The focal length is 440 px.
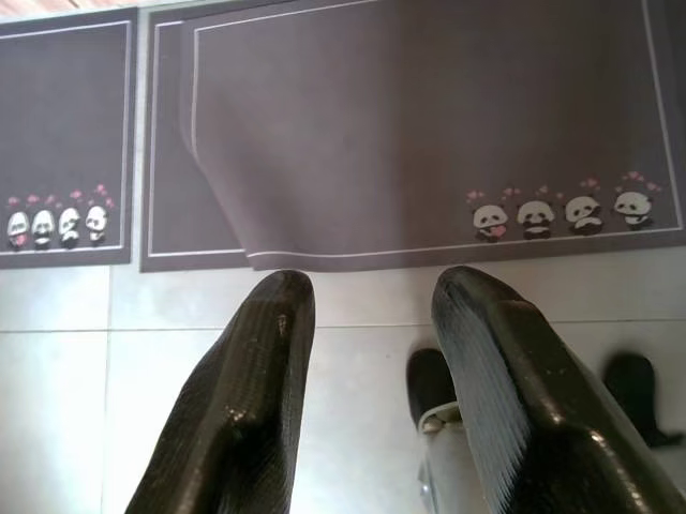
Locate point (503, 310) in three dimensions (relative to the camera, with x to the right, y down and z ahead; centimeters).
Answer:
(2.6, 0.9, 7.1)

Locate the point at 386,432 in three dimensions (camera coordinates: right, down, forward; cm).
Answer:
(6.0, 25.9, 63.1)

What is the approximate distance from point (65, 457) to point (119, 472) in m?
0.097

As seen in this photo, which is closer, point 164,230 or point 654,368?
point 654,368

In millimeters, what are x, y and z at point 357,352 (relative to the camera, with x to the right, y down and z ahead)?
(18, 146, 648)

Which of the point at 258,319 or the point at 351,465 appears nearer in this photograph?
the point at 258,319

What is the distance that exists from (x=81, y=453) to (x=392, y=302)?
56.5cm

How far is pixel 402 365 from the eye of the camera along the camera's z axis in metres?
0.637

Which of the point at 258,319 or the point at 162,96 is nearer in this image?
the point at 258,319

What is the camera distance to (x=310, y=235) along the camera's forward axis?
0.668 meters

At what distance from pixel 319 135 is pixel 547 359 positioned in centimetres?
65.4

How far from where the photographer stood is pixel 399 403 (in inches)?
24.91

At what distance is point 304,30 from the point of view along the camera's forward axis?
2.299ft

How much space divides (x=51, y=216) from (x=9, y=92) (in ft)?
0.839

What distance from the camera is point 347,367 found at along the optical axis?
0.648 metres

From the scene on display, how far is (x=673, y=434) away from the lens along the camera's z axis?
580 mm

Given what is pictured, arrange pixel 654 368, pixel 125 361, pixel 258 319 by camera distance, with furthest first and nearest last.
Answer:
pixel 125 361 > pixel 654 368 > pixel 258 319

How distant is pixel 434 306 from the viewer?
10.4 centimetres

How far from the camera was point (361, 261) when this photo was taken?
25.78 inches

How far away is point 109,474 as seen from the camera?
69.0 centimetres

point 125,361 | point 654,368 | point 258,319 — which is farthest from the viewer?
point 125,361

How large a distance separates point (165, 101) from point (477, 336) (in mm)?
784

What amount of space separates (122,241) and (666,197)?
0.838 m
